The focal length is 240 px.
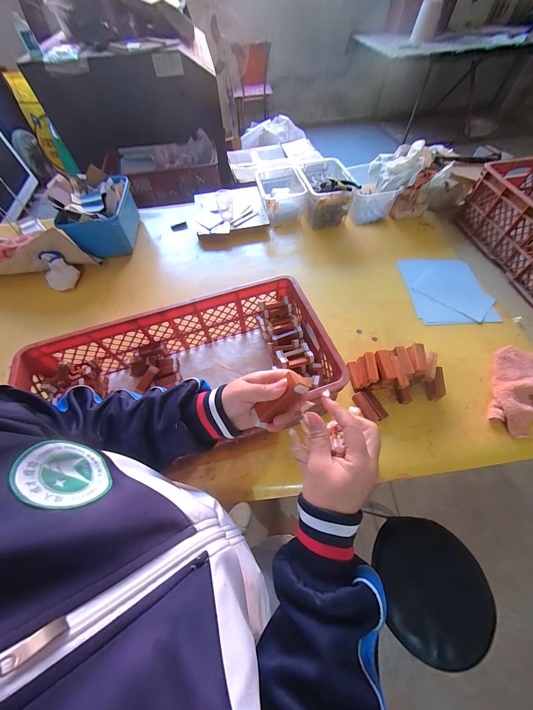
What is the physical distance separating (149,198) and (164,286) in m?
0.826

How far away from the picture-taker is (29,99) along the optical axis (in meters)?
1.461

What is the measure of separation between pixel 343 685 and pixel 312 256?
0.993m

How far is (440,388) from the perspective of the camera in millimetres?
575

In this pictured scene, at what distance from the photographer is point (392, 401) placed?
24.02 inches

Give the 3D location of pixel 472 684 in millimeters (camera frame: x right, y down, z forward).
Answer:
(690, 1103, 792)

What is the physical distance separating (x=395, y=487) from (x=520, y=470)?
561 millimetres

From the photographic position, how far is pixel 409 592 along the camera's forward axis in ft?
1.990

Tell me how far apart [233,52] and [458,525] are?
10.772 ft

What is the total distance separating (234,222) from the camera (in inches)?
36.16

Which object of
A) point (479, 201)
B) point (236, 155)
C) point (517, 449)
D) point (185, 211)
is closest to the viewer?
point (517, 449)

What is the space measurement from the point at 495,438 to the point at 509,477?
0.847m

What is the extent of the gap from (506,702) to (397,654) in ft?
1.041

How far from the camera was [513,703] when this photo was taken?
76.2 centimetres

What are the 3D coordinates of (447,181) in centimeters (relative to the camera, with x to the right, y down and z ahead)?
(67.8, -65.1, 88.8)

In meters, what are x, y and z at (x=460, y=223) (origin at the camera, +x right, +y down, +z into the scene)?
(0.763, -0.518, 0.930)

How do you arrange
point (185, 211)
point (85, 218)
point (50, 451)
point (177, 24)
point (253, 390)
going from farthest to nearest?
point (177, 24)
point (185, 211)
point (85, 218)
point (253, 390)
point (50, 451)

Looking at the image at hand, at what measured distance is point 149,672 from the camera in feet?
0.440

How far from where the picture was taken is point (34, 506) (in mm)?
151

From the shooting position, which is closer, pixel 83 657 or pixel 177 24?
pixel 83 657

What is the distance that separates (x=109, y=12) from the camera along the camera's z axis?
3.760ft

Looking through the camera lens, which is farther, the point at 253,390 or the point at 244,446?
the point at 244,446
